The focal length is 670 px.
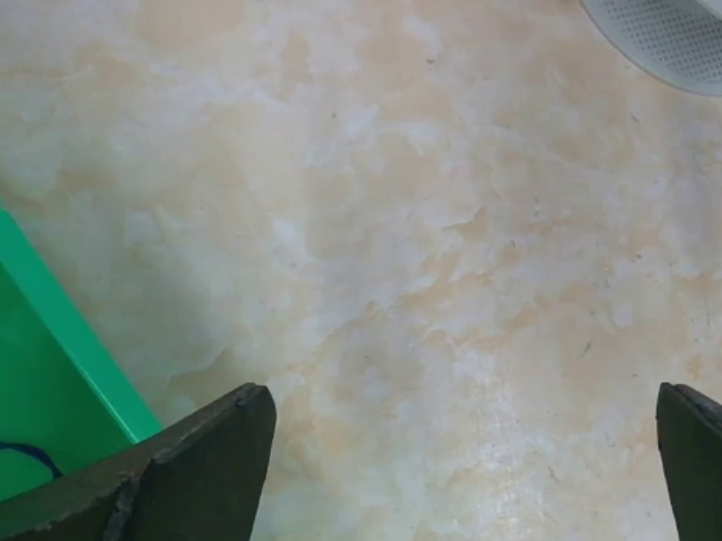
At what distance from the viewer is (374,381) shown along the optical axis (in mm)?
328

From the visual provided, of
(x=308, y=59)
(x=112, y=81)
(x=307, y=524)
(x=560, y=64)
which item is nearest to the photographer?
(x=307, y=524)

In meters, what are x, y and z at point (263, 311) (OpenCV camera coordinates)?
(-0.044, 0.020, 0.325)

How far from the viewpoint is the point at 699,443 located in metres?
0.112

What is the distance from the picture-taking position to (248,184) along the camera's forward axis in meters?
0.336

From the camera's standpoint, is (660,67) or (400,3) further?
(660,67)

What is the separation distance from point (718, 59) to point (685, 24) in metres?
0.031

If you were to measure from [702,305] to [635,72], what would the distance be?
14.8 cm

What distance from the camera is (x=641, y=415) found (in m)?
0.353

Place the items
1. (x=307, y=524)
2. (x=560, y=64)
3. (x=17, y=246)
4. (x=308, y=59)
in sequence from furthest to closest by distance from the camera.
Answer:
(x=560, y=64) > (x=308, y=59) > (x=307, y=524) > (x=17, y=246)

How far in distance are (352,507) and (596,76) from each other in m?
0.280

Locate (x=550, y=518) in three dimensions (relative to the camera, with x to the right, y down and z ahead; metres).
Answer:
(0.097, 0.129, 0.331)

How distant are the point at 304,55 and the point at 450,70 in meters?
0.078

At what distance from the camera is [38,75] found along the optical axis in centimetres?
32.7

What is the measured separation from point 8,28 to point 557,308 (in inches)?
11.47

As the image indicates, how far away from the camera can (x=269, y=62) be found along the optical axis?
0.351m

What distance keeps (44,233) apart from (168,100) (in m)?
0.082

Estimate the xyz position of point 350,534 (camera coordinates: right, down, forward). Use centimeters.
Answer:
(-0.4, 12.3, 31.2)

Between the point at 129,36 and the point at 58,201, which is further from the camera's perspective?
the point at 129,36

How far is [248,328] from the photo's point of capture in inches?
12.67

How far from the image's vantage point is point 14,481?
0.944 feet

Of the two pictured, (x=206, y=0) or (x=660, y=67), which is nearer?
(x=206, y=0)

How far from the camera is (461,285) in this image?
0.347 m
